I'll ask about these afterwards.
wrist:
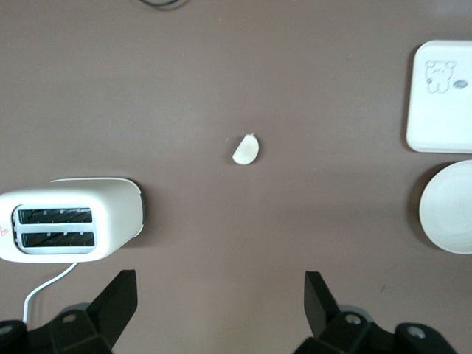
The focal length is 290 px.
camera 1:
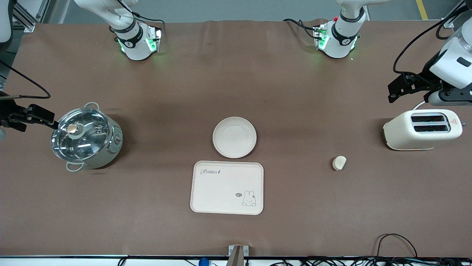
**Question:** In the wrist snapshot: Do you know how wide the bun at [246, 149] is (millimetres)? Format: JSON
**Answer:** {"value_mm": 43}

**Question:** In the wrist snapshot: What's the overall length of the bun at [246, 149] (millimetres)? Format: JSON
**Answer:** {"value_mm": 67}

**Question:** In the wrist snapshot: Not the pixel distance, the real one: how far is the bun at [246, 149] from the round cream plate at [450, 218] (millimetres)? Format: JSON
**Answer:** {"value_mm": 465}

